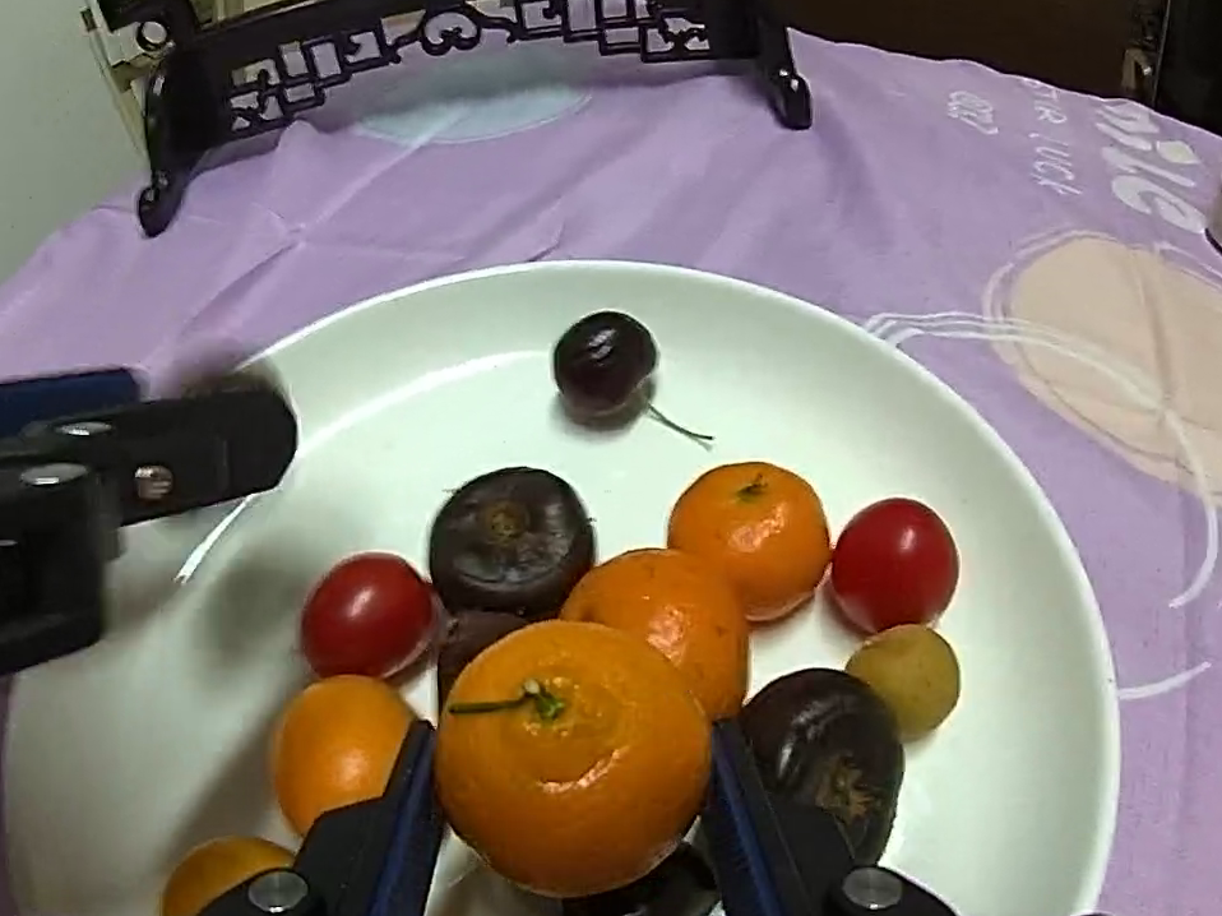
To place the white plate seen at column 1037, row 503 at the dark cherry, the robot would have to move it horizontally to the left in the image.
Compared with the tangerine, the white plate seen at column 1037, row 503 sits to the right in the photo.
the depth move for the tangerine to reach the white plate seen at column 1037, row 503, relative to the camera, is farther
